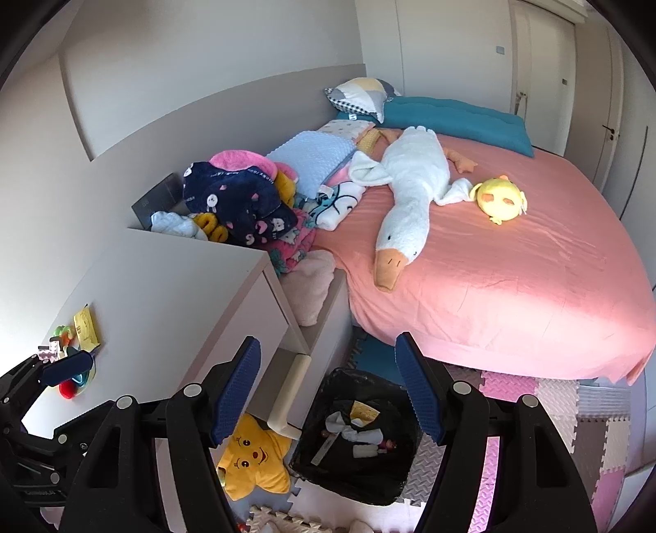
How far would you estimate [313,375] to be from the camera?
2.088 feet

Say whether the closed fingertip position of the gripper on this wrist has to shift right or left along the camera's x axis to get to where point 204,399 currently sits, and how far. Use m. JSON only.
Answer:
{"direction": "left", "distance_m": 0.042}

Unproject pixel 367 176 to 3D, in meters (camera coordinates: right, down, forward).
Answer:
(0.146, -0.365, 0.864)

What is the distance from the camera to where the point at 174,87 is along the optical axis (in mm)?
493

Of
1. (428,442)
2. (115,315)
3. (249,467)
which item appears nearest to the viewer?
(115,315)

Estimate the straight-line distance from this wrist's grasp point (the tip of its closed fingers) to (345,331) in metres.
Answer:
0.764

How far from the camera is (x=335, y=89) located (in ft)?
4.391

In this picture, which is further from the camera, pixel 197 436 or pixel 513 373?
pixel 513 373

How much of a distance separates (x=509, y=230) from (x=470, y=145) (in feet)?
2.789

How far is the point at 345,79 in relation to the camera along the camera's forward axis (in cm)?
156.6

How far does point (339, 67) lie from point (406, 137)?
1.155m

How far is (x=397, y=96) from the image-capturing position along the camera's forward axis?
147.9 cm

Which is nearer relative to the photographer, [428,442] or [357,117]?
[428,442]

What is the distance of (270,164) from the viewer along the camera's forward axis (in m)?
0.613

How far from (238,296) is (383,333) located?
2.169 feet

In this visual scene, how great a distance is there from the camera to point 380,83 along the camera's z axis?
1.421 metres

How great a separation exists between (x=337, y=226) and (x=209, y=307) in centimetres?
55.8

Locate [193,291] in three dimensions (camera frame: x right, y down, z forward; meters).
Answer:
(-0.186, 0.021, 0.315)

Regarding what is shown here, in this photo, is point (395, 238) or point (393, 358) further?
point (393, 358)

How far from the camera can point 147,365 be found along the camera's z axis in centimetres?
24.2

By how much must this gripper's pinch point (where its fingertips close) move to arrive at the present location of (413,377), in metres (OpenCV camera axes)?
(0.033, 0.004, -0.039)

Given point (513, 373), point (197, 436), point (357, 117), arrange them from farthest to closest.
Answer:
point (357, 117)
point (513, 373)
point (197, 436)

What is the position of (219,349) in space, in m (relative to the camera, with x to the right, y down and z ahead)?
(-0.133, 0.091, 0.283)

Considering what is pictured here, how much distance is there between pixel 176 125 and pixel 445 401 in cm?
85.5

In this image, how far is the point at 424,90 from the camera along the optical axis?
1.924m

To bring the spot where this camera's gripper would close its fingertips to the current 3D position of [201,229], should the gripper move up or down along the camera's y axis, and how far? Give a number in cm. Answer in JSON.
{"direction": "up", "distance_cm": 14.1}

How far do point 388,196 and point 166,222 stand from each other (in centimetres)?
74.1
